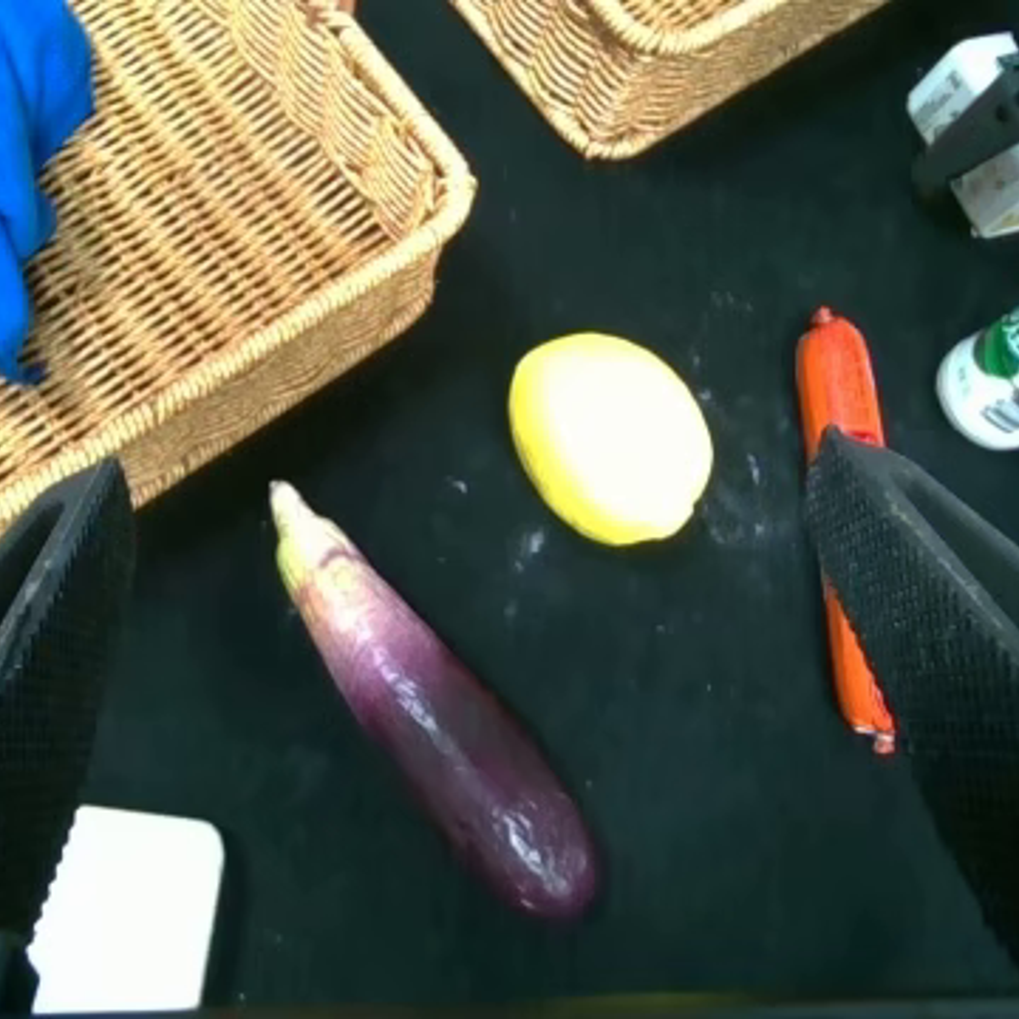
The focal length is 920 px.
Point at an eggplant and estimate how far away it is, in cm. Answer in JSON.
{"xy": [434, 720], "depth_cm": 29.1}
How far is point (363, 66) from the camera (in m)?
0.319
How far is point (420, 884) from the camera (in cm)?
30.9
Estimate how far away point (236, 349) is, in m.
0.282
